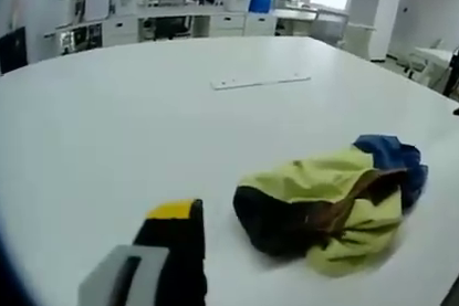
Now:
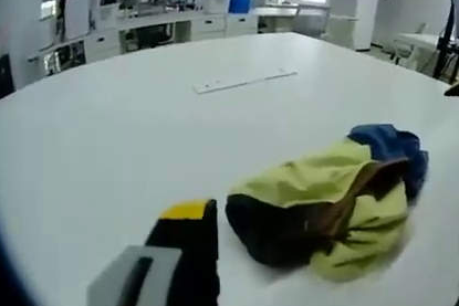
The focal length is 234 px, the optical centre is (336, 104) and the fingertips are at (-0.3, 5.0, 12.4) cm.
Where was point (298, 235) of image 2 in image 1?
[299, 227]
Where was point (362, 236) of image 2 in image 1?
[356, 236]
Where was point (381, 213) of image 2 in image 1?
[376, 217]
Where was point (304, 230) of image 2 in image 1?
[304, 223]
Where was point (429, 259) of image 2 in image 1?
[419, 263]
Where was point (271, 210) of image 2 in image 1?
[276, 204]
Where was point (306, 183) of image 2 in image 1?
[311, 183]
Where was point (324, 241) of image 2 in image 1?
[321, 236]
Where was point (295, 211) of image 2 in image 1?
[298, 207]
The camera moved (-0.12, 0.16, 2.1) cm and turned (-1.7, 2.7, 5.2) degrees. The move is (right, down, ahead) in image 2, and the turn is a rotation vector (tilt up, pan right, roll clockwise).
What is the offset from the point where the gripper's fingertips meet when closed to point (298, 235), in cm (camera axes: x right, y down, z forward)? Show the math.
In image 1: (299, 227)
Lens distortion: too large to triangulate
Depth by eye ≈ 17.8 cm
Right of the camera ≈ -3.3 cm
Down from the camera ≈ 11.4 cm
From the fingertips = (right, down, depth) - fingertips = (-3.3, 11.4, 17.8) - (-0.3, 5.0, 12.4) = (-3.0, 6.4, 5.4) cm
Would the fingertips close on that exact spot? no
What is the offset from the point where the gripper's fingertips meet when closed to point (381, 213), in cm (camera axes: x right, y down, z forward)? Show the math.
In image 1: (376, 217)
Lens distortion: too large to triangulate
Depth by eye ≈ 19.6 cm
Right of the camera ≈ 4.1 cm
Down from the camera ≈ 10.1 cm
From the fingertips = (right, down, depth) - fingertips = (4.1, 10.1, 19.6) - (-0.3, 5.0, 12.4) = (4.4, 5.1, 7.2) cm
Would the fingertips close on that exact spot? no
